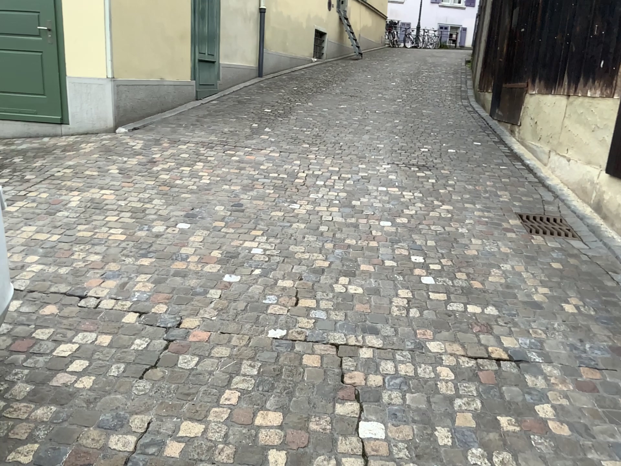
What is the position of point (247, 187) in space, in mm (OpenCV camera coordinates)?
(-526, -421, 4680)

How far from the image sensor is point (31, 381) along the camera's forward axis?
2.13m

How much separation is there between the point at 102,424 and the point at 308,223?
233 cm

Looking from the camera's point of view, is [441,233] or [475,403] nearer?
[475,403]

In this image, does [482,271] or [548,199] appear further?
[548,199]

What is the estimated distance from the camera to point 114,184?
14.9 feet

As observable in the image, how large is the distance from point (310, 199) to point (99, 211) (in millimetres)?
1708

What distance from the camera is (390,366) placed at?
2.38 meters

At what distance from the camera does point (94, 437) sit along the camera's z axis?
1.88m

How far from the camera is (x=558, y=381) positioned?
2342 mm

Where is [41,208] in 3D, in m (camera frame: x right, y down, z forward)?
(-2.01, -0.19, 3.92)

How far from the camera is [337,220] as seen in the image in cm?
405

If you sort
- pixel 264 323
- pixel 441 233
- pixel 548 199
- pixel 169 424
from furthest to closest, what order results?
pixel 548 199 → pixel 441 233 → pixel 264 323 → pixel 169 424

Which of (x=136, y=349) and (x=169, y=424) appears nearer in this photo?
(x=169, y=424)

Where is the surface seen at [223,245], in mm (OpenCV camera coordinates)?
(-565, 82, 3543)

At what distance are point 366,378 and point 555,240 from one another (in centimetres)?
240

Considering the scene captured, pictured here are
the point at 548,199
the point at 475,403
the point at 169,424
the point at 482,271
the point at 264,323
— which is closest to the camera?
the point at 169,424

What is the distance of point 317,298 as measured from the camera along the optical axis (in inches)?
116

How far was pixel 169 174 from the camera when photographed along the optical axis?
4.88m

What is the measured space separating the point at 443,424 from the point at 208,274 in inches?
65.3

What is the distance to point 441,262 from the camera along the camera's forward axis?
3.46 m

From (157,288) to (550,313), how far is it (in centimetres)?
223

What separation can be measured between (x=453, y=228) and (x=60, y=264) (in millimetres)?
2809
